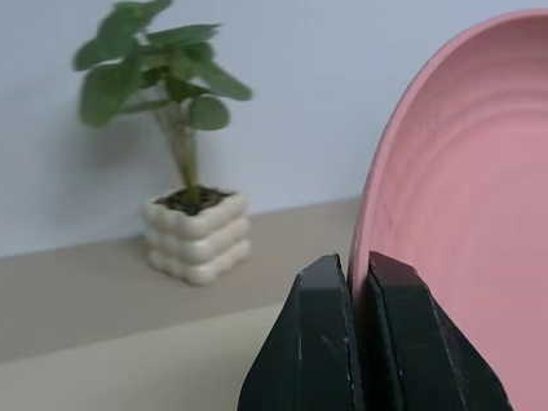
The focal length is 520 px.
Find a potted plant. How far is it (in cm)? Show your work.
Position in the image: (164, 75)
Edges: (116, 3), (240, 260)
Span in the image = sqrt((240 - 116)^2 + (260 - 3)^2) = 285 px
True span: about 27.7 cm
Depth = focal length * true span / span in the image = 520 * 27.7 / 285 = 50.5 cm
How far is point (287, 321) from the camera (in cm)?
7.4
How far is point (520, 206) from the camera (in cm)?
14.8
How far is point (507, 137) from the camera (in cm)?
15.3
